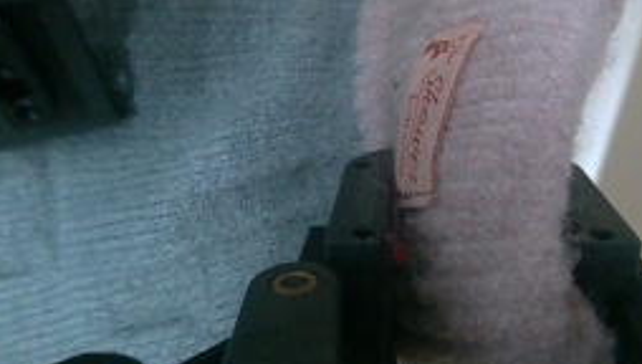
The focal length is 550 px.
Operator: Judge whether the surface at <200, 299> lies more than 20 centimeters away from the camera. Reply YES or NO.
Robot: NO
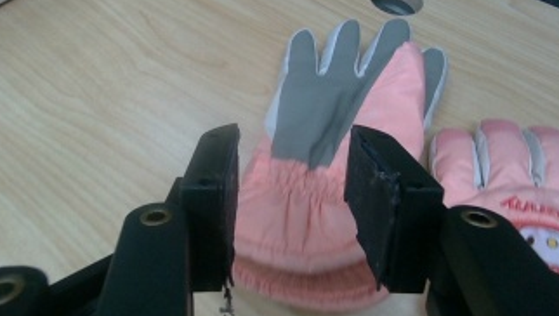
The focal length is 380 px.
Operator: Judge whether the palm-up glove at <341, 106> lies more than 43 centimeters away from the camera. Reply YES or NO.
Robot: NO
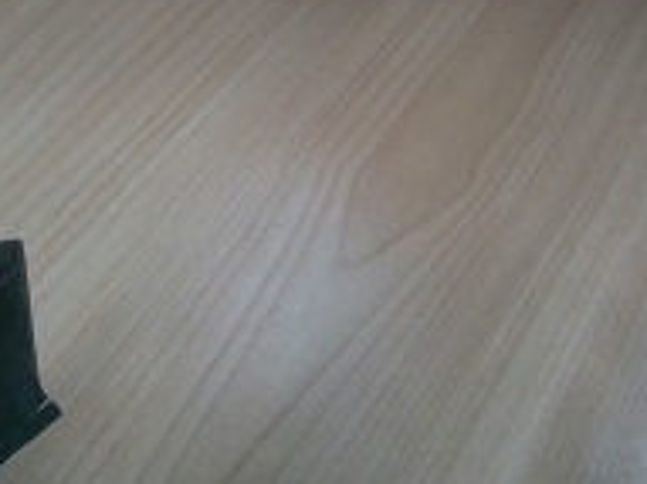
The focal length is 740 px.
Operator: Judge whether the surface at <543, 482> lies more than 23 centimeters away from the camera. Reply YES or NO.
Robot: NO
